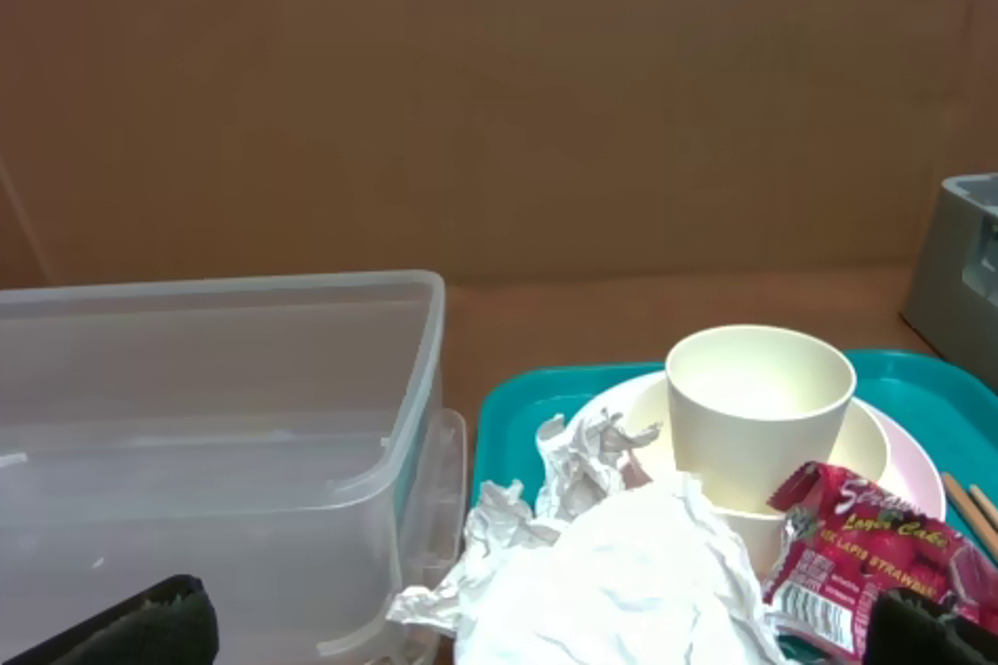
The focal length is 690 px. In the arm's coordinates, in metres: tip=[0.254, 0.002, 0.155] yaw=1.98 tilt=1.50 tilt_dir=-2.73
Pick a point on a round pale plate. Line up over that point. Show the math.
Round pale plate: at (636, 398)
Going straight down, the gripper lands: below the picture
Gap right in the picture ~ 0.052 m
Gap up in the picture ~ 0.277 m
Picture right, in the arm's axes = (cos(yaw), sin(yaw)) = (cos(1.98), sin(1.98)) = (-0.398, 0.917)
Picture up, in the arm's axes = (-sin(yaw), cos(yaw)) = (-0.917, -0.398)
Move = gap right * picture right + gap up * picture up = 0.052 * (-0.398, 0.917) + 0.277 * (-0.917, -0.398) = (-0.275, -0.063) m
New position = tip + move = (0.254, 0.002) + (-0.275, -0.063) = (-0.021, -0.061) m
Distance to move = sqrt((-0.275)**2 + (-0.063)**2) = 0.282 m
Lined up already (within 0.02 m)? 0.282 >= 0.02, so no
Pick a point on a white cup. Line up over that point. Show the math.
White cup: at (763, 379)
Going straight down, the gripper lands: below the picture
Gap right in the picture ~ 0.097 m
Gap up in the picture ~ 0.198 m
Picture right, in the arm's axes = (cos(yaw), sin(yaw)) = (cos(1.98), sin(1.98)) = (-0.398, 0.917)
Picture up, in the arm's axes = (-sin(yaw), cos(yaw)) = (-0.917, -0.398)
Move = gap right * picture right + gap up * picture up = 0.097 * (-0.398, 0.917) + 0.198 * (-0.917, -0.398) = (-0.220, 0.010) m
New position = tip + move = (0.254, 0.002) + (-0.220, 0.010) = (0.034, 0.012) m
Distance to move = sqrt((-0.220)**2 + 0.010**2) = 0.220 m
Lined up already (within 0.02 m)? 0.220 >= 0.02, so no
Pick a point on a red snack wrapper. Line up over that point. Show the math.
Red snack wrapper: at (866, 548)
Going straight down, the gripper lands: below the picture
Gap right in the picture ~ 0.120 m
Gap up in the picture ~ 0.126 m
Picture right, in the arm's axes = (cos(yaw), sin(yaw)) = (cos(1.98), sin(1.98)) = (-0.398, 0.917)
Picture up, in the arm's axes = (-sin(yaw), cos(yaw)) = (-0.917, -0.398)
Move = gap right * picture right + gap up * picture up = 0.120 * (-0.398, 0.917) + 0.126 * (-0.917, -0.398) = (-0.163, 0.060) m
New position = tip + move = (0.254, 0.002) + (-0.163, 0.060) = (0.091, 0.062) m
Distance to move = sqrt((-0.163)**2 + 0.060**2) = 0.174 m
Lined up already (within 0.02 m)? 0.174 >= 0.02, so no
